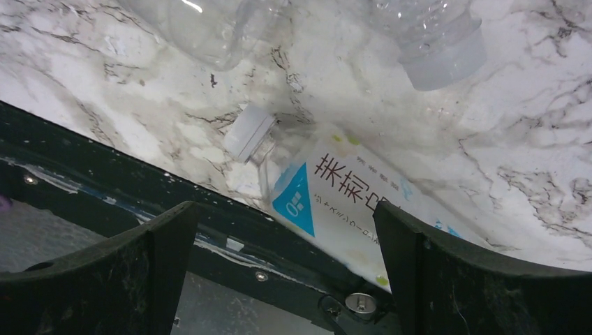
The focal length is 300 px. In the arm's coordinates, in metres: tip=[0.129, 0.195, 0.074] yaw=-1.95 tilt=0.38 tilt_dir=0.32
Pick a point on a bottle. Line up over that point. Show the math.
Bottle: pixel (325, 181)
Going straight down, the gripper lands at: (311, 144)
Gap right in the picture ≈ 0.019 m
Gap up in the picture ≈ 0.015 m (measured in the arm's xy plane; from this camera angle, the point appears below the landing spot)
Picture right, in the arm's axes = (cos(yaw), sin(yaw)) = (cos(-1.95), sin(-1.95)) = (-0.370, -0.929)
Picture up, in the arm's axes = (-sin(yaw), cos(yaw)) = (0.929, -0.370)
Move = gap right · picture right + gap up · picture up = 0.019 · (-0.370, -0.929) + 0.015 · (0.929, -0.370) = (0.007, -0.023) m
Goal = tip + move = (0.129, 0.195) + (0.007, -0.023) = (0.136, 0.172) m
Length of the move = √(0.007² + (-0.023)²) = 0.024 m
Lined up before moving (within 0.02 m)? 0.024 ≥ 0.02, so no
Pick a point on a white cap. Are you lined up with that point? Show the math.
White cap: pixel (253, 122)
Going straight down, the gripper lands at: (311, 144)
Gap right in the picture ≈ -0.039 m
Gap up in the picture ≈ 0.014 m
Picture right, in the arm's axes = (cos(yaw), sin(yaw)) = (cos(-1.95), sin(-1.95)) = (-0.370, -0.929)
Picture up, in the arm's axes = (-sin(yaw), cos(yaw)) = (0.929, -0.370)
Move = gap right · picture right + gap up · picture up = -0.039 · (-0.370, -0.929) + 0.014 · (0.929, -0.370) = (0.027, 0.031) m
Goal = tip + move = (0.129, 0.195) + (0.027, 0.031) = (0.156, 0.226) m
Length of the move = √(0.027² + 0.031²) = 0.041 m
Lined up (within 0.02 m)? 0.041 ≥ 0.02, so no
